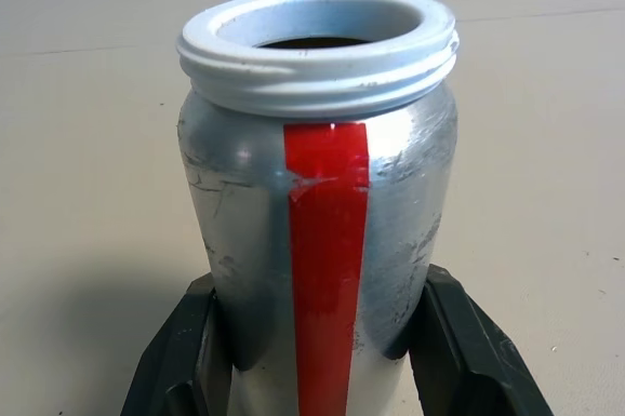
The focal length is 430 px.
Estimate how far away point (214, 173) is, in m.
0.071
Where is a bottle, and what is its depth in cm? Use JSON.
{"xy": [317, 215], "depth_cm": 6.8}
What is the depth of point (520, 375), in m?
0.074
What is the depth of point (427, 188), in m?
0.073
